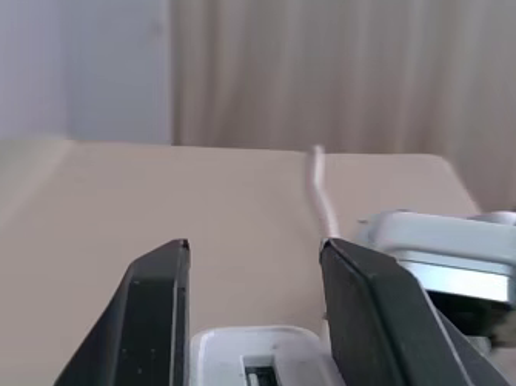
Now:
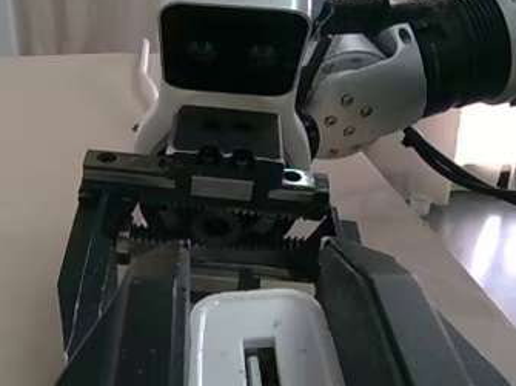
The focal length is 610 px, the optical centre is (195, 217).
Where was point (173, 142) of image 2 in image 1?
hidden
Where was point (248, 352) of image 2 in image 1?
on the gripper
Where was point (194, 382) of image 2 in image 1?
on the gripper
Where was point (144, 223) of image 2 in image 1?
out of view
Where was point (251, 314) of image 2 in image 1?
on the gripper
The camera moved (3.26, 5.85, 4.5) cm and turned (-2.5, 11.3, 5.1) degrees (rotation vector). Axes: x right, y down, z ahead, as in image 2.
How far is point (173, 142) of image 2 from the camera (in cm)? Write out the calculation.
Same point in image 1: hidden, so can't triangulate
Depth ≈ 18.2 cm
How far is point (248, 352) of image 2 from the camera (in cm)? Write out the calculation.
Same point in image 1: it moves with the camera, so can't triangulate
Depth ≈ 8.3 cm
